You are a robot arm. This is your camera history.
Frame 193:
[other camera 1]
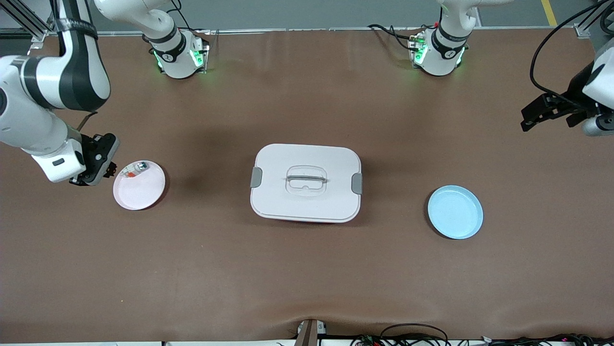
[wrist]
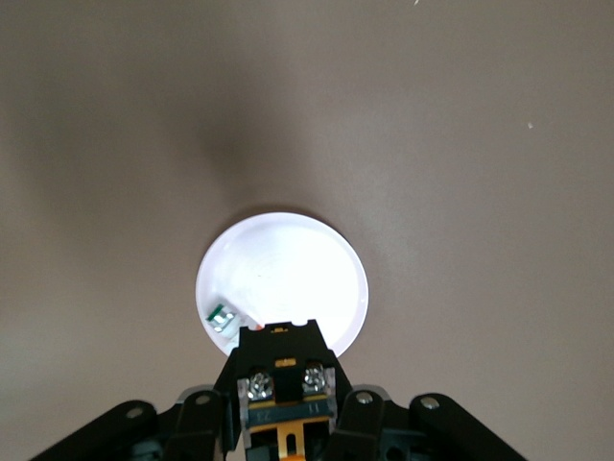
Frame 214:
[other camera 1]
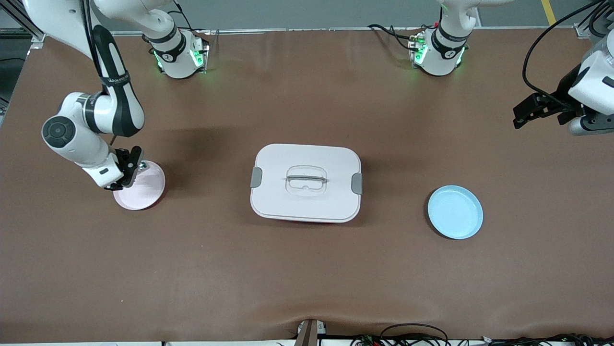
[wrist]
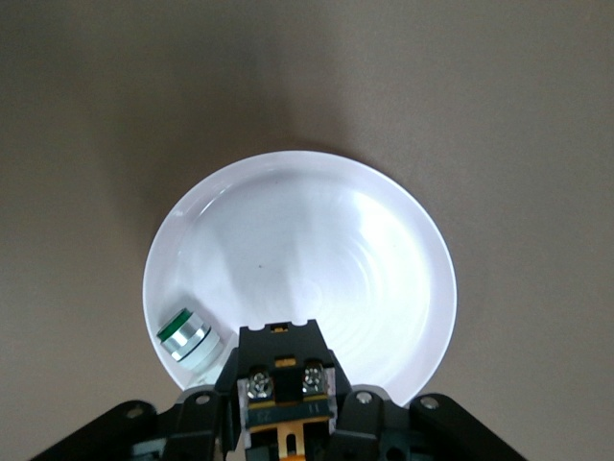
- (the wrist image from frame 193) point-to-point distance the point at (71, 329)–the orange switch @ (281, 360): 417 mm
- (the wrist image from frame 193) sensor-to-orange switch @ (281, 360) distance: 121 mm
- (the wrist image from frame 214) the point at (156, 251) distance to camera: 218 mm
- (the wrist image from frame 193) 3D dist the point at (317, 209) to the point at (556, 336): 311 mm
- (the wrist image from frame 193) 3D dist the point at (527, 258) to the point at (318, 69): 300 mm
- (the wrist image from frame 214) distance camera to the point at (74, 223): 228 mm
